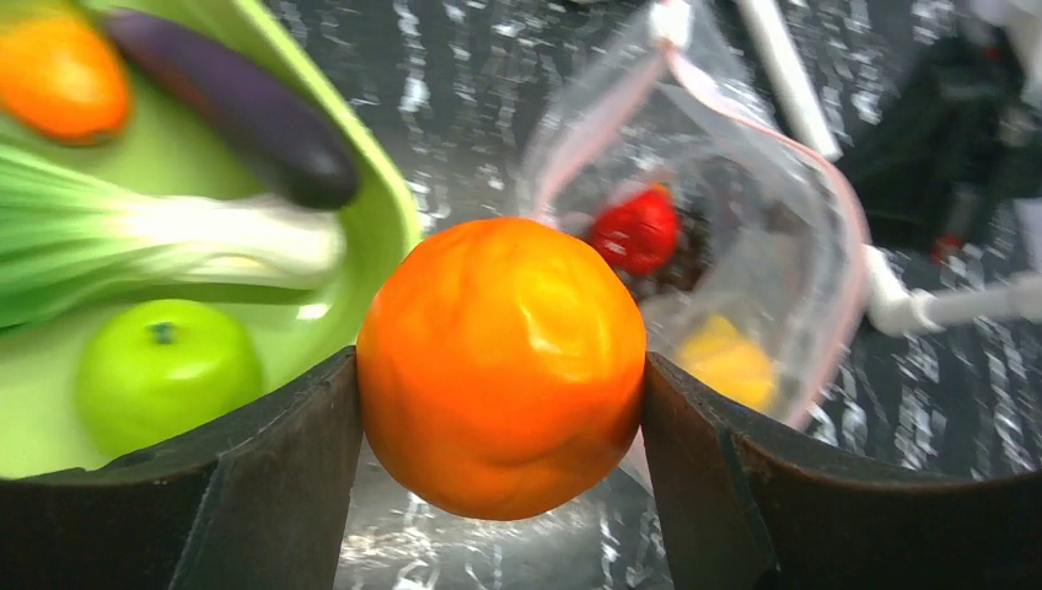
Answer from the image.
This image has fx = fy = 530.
The physical width of the orange at pixel (504, 341) comes out to 7 cm.
The z-distance from the camera to the green fruit is 22 cm.
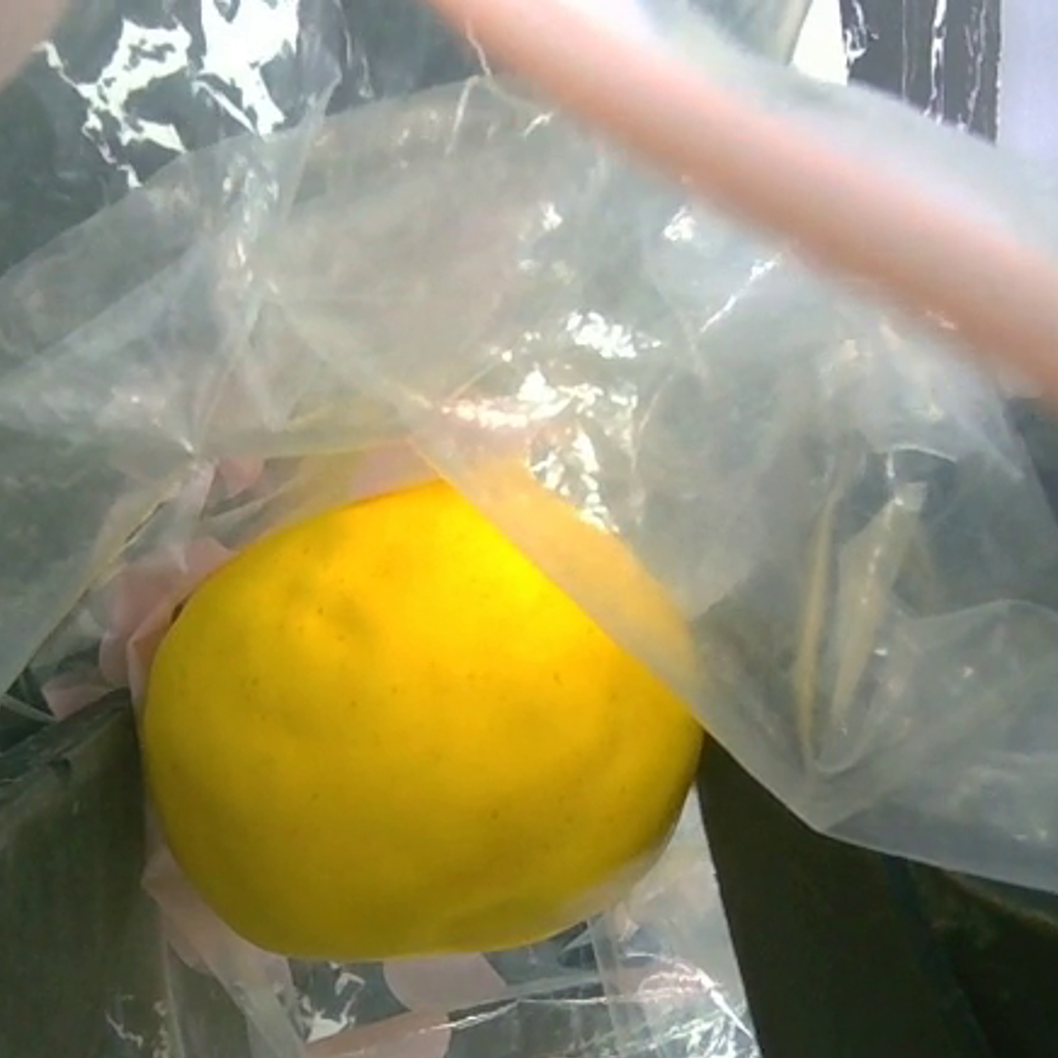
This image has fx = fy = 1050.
The physical width of the yellow fake fruit comes out to 6 cm.
The z-distance from the camera to the yellow fake fruit is 11 cm.
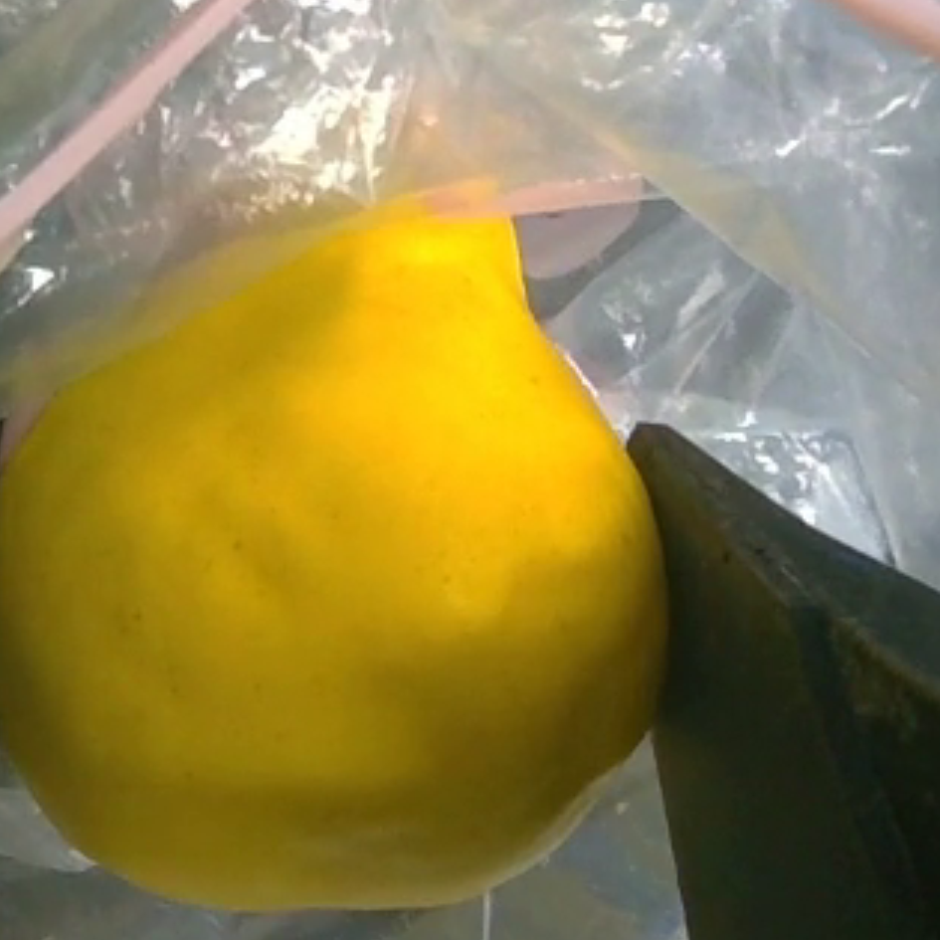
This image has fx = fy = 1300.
The z-distance from the camera to the yellow fake fruit is 11 cm.
